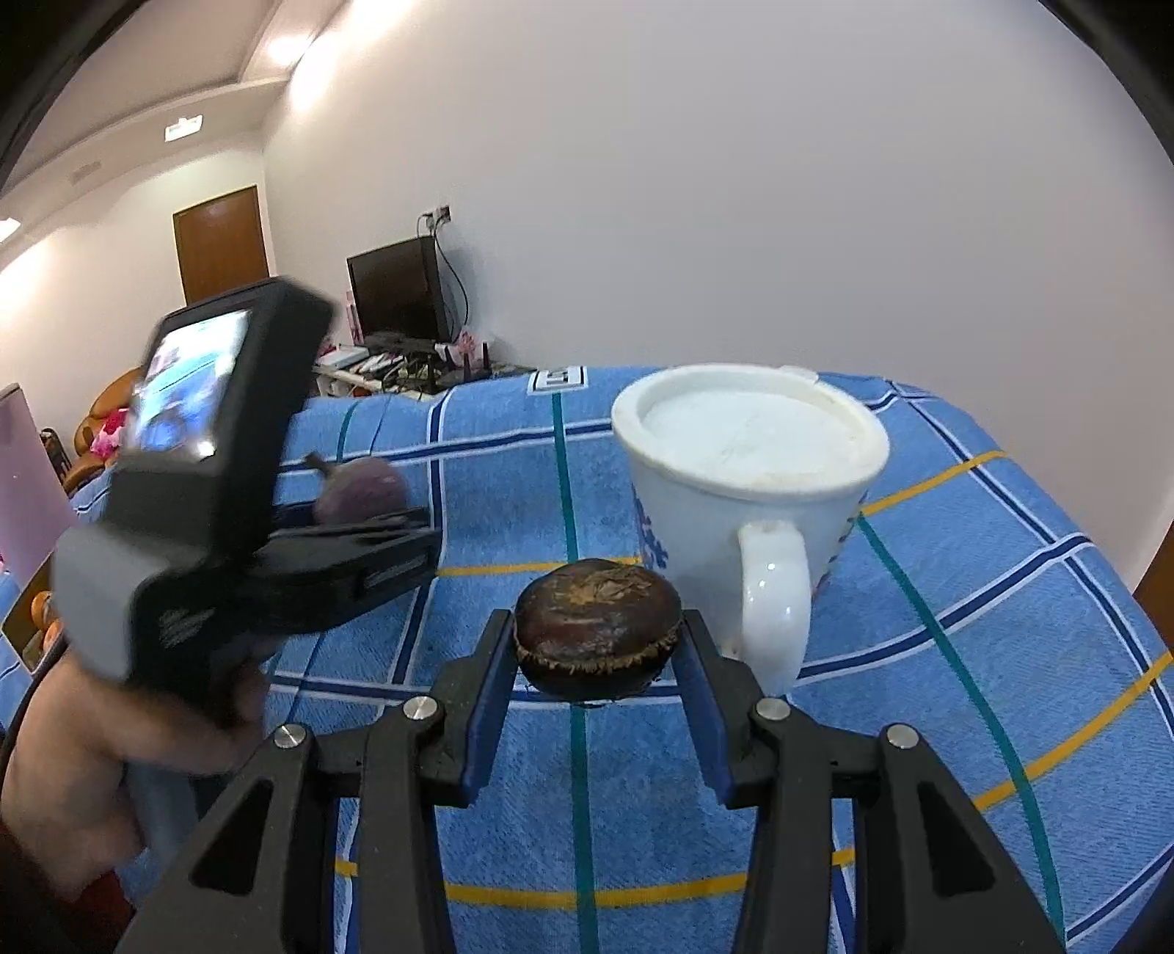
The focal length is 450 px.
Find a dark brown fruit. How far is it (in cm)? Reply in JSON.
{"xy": [596, 630], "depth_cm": 9.8}
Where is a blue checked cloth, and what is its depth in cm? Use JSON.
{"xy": [972, 617], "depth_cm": 14.0}
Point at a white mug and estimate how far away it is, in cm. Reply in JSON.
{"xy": [756, 468], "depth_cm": 12.4}
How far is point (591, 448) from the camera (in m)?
0.26
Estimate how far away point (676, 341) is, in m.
1.16
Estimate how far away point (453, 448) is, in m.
0.26
